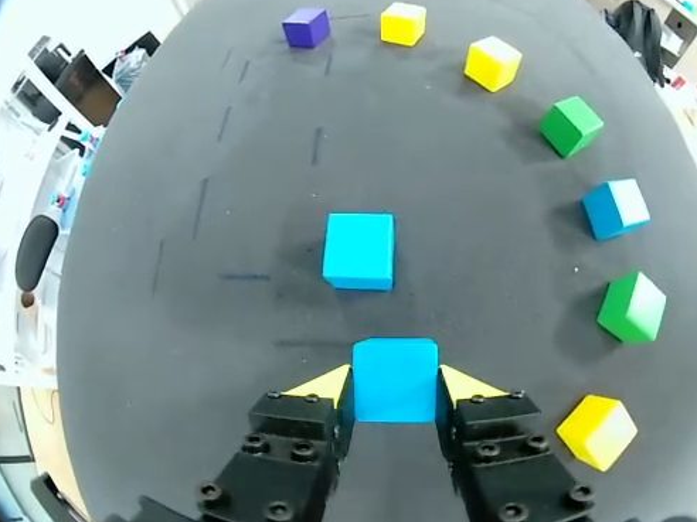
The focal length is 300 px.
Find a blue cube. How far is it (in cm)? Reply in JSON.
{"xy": [360, 236], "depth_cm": 13.2}
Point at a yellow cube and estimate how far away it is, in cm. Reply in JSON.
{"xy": [492, 60], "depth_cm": 17.0}
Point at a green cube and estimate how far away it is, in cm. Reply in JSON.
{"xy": [571, 123], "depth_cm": 15.4}
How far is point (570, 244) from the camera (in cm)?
16.2
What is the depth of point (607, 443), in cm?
10.0
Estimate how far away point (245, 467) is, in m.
0.050
